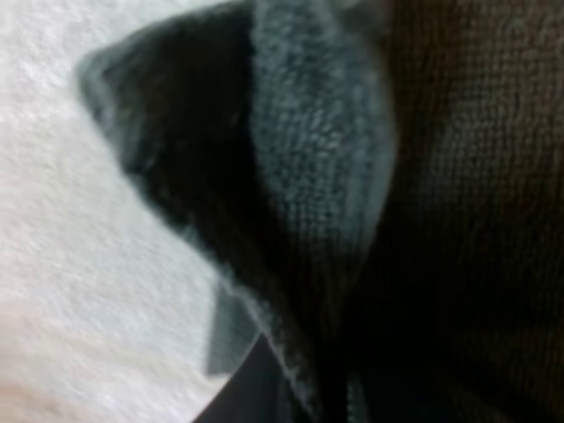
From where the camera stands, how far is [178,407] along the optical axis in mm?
251

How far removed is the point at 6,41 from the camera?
0.27m

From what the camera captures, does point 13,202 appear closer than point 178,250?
No

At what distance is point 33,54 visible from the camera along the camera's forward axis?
10.22 inches

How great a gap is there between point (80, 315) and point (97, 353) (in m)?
0.02

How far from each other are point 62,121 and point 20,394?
17.3 centimetres

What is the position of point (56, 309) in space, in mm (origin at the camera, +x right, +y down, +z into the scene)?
(-123, 48, 288)

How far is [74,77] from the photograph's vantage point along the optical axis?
9.64 inches

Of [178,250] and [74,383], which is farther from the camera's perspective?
[74,383]

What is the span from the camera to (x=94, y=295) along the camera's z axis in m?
0.27

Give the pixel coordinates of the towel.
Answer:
[326, 176]

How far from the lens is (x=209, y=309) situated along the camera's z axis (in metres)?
0.23

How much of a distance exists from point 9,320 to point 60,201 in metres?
0.10

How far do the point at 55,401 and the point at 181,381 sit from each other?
105 mm

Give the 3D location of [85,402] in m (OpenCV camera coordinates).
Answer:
(-0.108, 0.098, 0.289)

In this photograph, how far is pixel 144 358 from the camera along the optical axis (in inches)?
10.12

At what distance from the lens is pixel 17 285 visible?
30.4cm
